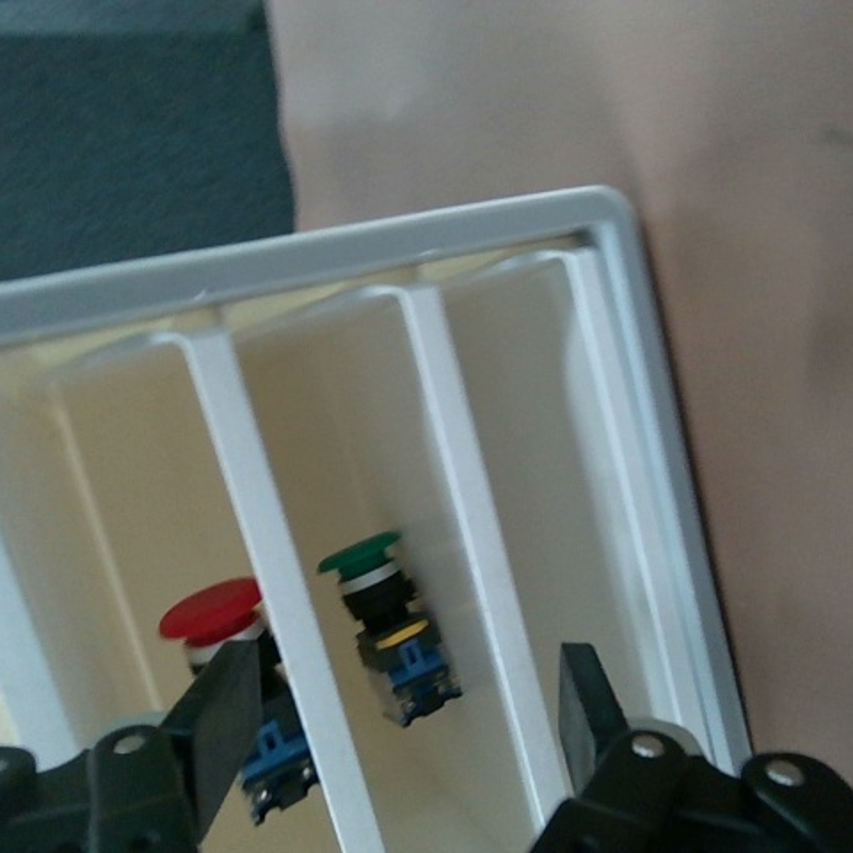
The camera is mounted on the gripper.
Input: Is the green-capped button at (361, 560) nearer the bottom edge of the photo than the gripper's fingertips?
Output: Nope
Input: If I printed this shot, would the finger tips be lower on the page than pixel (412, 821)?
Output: Nope
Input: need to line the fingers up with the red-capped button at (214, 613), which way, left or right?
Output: Left
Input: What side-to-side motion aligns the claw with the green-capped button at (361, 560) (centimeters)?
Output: 2.9 centimeters to the left
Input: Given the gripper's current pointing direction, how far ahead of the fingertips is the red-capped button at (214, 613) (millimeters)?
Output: 79 millimeters
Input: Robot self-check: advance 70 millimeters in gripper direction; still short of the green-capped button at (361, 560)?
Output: Yep
